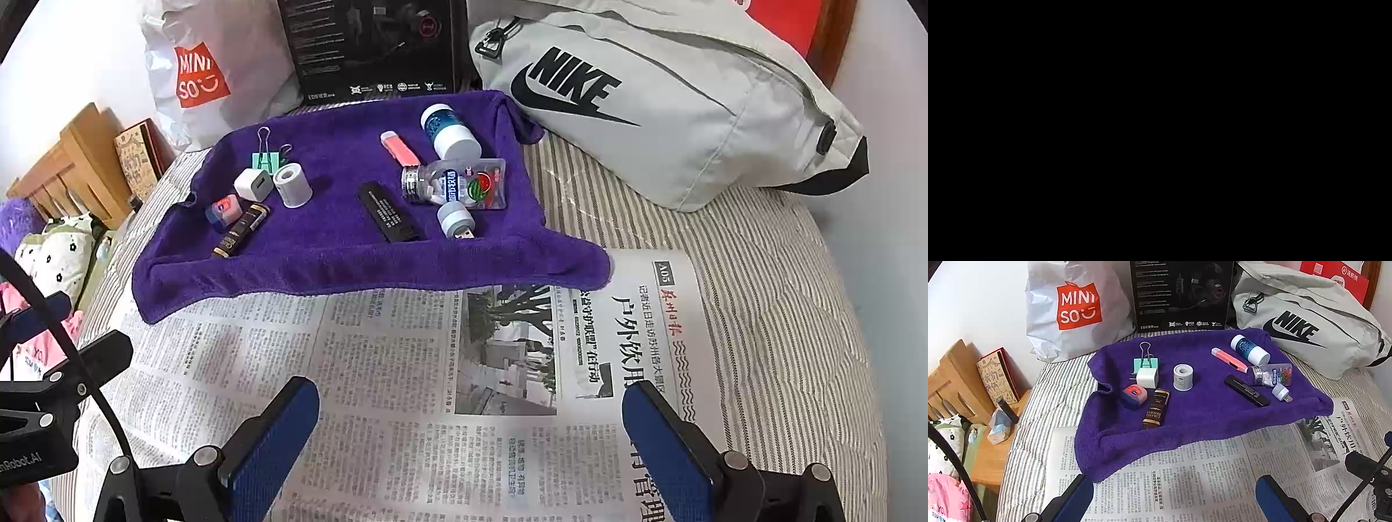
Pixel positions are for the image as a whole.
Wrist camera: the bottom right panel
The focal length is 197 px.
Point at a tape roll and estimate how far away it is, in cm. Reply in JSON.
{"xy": [1183, 377], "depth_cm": 27.8}
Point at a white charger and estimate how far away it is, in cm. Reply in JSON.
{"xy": [1147, 378], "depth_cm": 28.3}
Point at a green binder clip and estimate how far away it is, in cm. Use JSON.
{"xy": [1145, 360], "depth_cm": 31.5}
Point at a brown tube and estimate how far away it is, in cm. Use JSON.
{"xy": [1155, 413], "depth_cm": 26.0}
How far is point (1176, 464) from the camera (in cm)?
23.2
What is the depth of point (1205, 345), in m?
0.359
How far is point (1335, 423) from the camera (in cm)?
25.7
